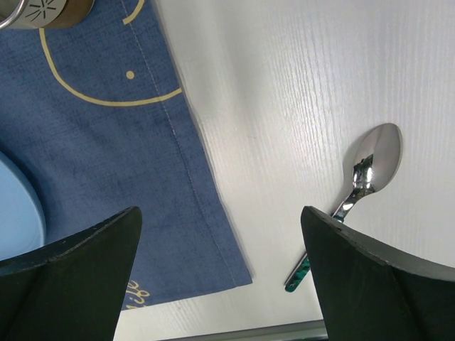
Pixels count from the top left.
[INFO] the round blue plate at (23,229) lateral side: left
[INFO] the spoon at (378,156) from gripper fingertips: 17.5 cm
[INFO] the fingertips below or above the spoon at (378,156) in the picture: below
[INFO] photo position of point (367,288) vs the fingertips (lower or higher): lower
